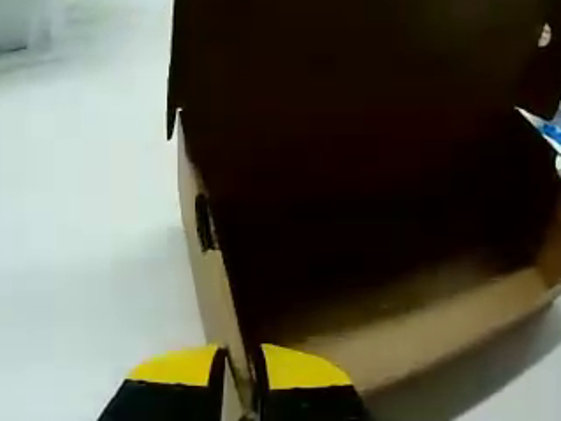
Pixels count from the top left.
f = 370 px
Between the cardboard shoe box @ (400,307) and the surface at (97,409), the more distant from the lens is the cardboard shoe box @ (400,307).
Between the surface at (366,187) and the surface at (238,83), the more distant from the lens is the surface at (366,187).
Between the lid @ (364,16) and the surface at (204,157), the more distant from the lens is the surface at (204,157).
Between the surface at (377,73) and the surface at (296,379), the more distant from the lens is the surface at (377,73).
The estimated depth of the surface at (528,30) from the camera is 19.5 cm.
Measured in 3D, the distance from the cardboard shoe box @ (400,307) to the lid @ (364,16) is 16.6 cm.
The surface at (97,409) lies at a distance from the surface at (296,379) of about 13.7 cm.
